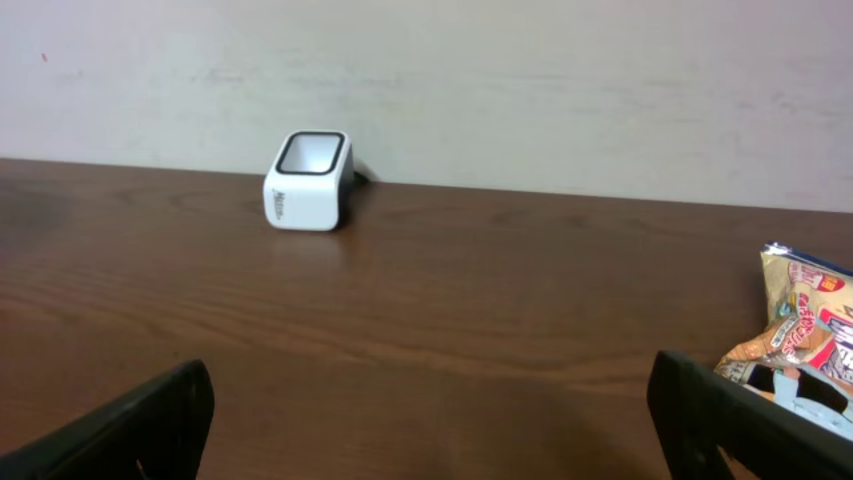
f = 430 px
Compute the lateral displacement of the packet from the center of the fingertips. Roughly 23.7 centimeters right.
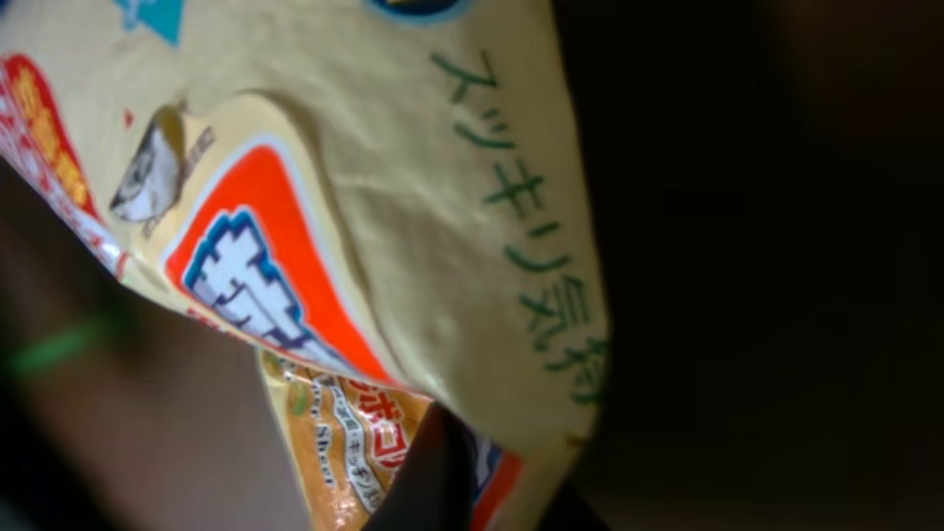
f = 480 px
Compute the lateral displacement of the packet at pixel (424, 282) from the center of the fingertips. Roughly 0.6 centimeters left.
